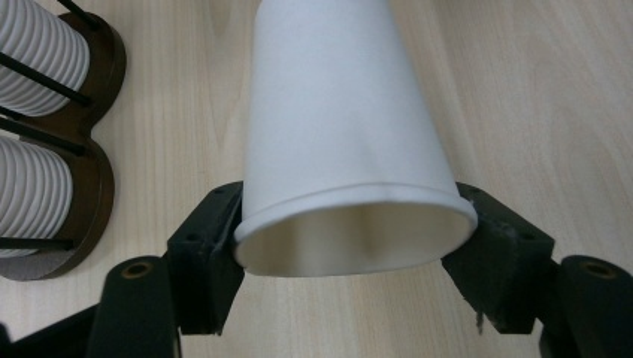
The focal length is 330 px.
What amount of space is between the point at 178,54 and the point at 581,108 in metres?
0.257

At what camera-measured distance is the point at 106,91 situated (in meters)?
0.234

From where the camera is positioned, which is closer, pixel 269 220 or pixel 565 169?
pixel 269 220

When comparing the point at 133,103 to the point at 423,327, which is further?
the point at 133,103

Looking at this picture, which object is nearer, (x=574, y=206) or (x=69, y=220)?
(x=574, y=206)

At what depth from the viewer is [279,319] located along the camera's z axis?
179 mm

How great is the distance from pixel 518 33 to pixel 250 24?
0.563 feet

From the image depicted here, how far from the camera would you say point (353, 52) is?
2.71 inches

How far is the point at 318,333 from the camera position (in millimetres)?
174

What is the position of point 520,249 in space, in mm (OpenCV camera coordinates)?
(40, 14, 63)

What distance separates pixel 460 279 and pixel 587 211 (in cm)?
12.2

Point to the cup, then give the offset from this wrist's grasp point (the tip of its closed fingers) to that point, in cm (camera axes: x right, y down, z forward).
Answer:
[339,127], offset (-0.5, -1.7, -5.5)

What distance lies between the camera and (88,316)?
0.205 ft

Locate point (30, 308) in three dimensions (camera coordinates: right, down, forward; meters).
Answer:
(-0.194, 0.087, 0.218)

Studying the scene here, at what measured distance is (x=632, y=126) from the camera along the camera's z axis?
0.162 m

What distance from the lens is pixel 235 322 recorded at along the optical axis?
0.606 ft

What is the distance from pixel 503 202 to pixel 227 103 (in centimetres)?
17.7

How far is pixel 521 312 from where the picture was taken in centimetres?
6.8
